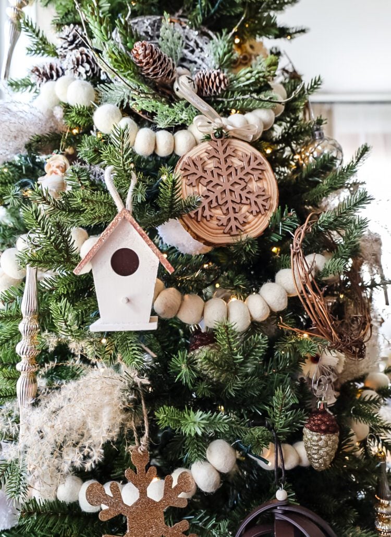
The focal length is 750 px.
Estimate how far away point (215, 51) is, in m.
0.80
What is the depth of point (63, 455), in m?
0.66
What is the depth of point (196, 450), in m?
0.69
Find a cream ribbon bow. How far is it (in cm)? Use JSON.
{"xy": [209, 113], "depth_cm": 74.4}
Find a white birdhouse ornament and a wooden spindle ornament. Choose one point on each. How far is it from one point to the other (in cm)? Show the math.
White birdhouse ornament: at (123, 270), depth: about 67.2 cm
Wooden spindle ornament: at (27, 347), depth: about 70.1 cm
Gap in the image plane: about 11.7 cm
Depth gap = 70.1 - 67.2 = 2.9 cm
Total distance = sqrt(gap in the image plane^2 + depth gap^2) = sqrt(11.7^2 + 2.9^2) = 12.1 cm
